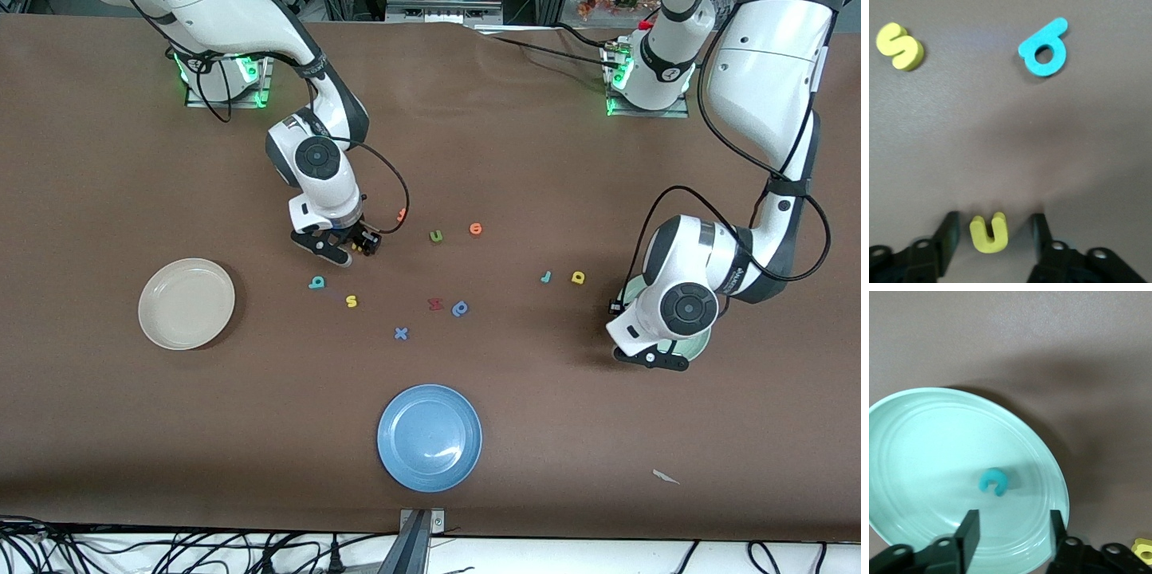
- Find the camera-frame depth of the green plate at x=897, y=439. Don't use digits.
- twenty centimetres
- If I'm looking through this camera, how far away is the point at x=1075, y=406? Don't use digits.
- seventeen centimetres
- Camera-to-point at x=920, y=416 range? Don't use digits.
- nineteen centimetres
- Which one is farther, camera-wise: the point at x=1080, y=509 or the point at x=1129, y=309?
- the point at x=1080, y=509
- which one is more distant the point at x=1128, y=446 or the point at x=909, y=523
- the point at x=909, y=523
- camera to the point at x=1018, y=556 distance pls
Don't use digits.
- twenty-two centimetres
